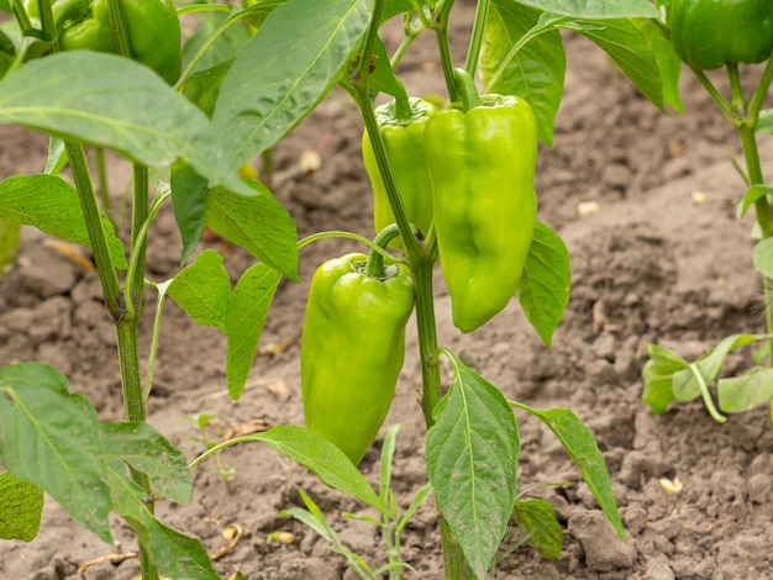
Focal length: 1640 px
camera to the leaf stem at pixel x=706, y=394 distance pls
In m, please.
around 1.04 m
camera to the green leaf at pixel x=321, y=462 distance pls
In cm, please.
around 79 cm
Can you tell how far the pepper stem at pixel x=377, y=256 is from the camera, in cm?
around 84 cm
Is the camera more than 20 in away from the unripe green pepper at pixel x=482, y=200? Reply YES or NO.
YES
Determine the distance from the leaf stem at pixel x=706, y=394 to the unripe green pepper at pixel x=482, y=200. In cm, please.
around 32 cm
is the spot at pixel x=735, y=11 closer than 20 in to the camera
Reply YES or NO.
NO
